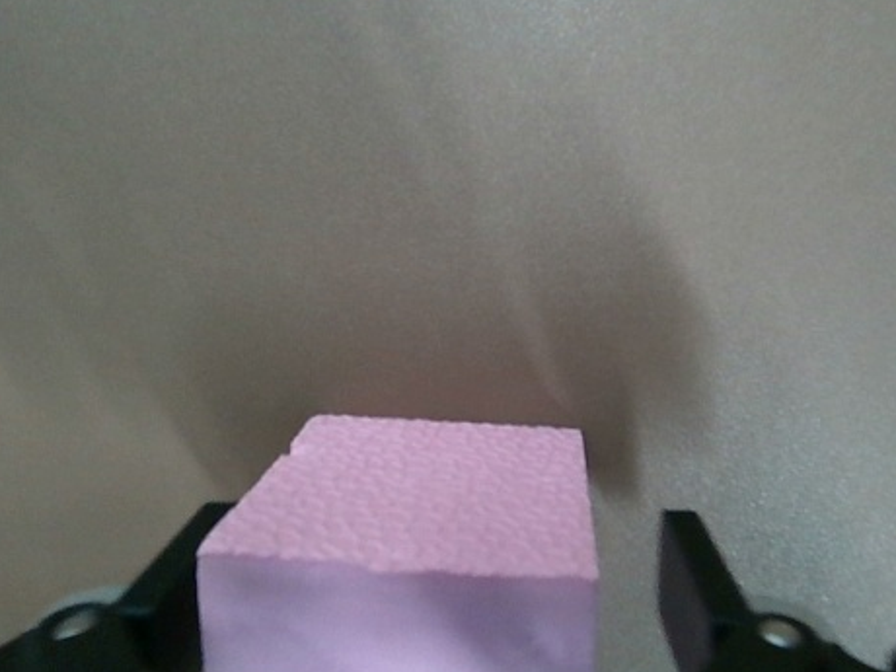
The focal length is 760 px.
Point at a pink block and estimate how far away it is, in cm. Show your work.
Location: (400, 579)
Edge pixels: (199, 570), (597, 570)
Apparent span = 597 - 199 = 398 px
Real span ~ 5.9 cm
Depth = focal length * real span / apparent span = 760 * 5.9 / 398 = 11.3 cm
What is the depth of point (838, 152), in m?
0.154
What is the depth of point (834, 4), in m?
0.150
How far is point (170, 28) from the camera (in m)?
0.158
